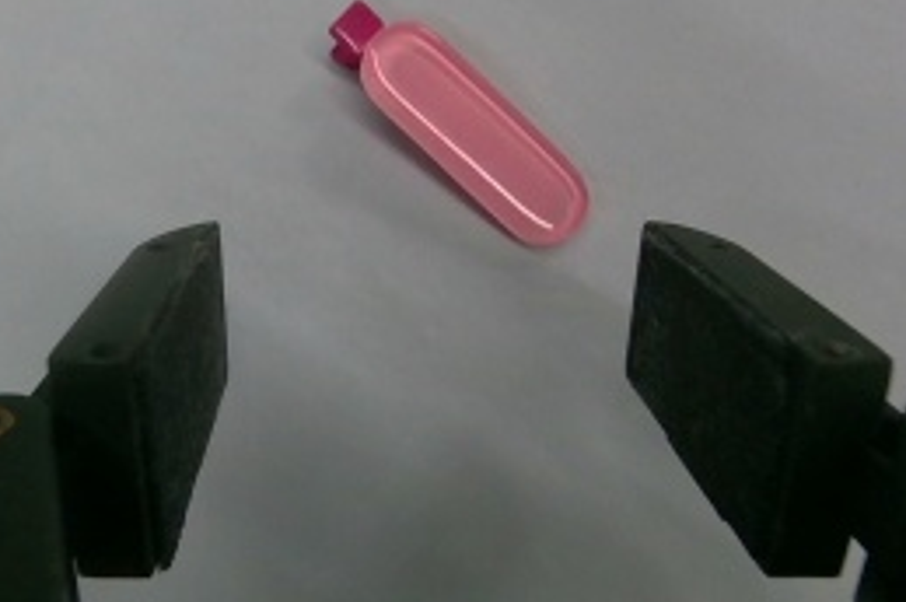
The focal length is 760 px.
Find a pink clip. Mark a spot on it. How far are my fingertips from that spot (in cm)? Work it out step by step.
Where the fingertips would meet: at (429, 281), depth: about 11.2 cm
Pink clip: at (473, 134), depth: about 12.9 cm
Forward = object depth - fingertip depth = 12.9 - 11.2 = 1.7 cm
Right of the fingertips: about 0.9 cm
Down from the fingertips: about -2.4 cm
Total distance = sqrt(forward^2 + right^2 + down^2) = sqrt(1.7^2 + 0.9^2 + (-2.4)^2) = 3.1 cm
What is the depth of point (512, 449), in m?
0.125
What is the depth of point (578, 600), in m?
0.121
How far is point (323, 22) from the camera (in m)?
0.139
